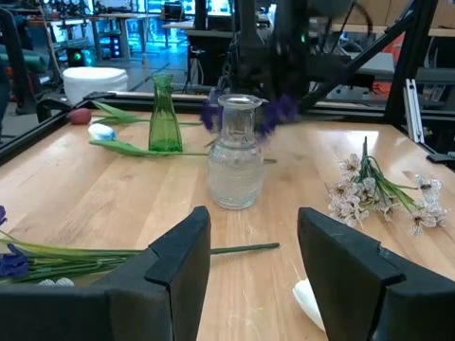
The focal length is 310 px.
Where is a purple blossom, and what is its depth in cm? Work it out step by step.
Position in the image: (13, 264)
Endpoints: (3, 258), (27, 268)
Span in the image = √((27 − 3)² + (268 − 258)²) = 26 px
Physical span ≈ 2.1 cm
Distance from the camera = focal length × physical span ÷ span in the image = 310 × 2.1 ÷ 26 = 25.0 cm
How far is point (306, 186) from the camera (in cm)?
45.4
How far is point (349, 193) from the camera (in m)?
0.386
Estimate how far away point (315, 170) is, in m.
0.500
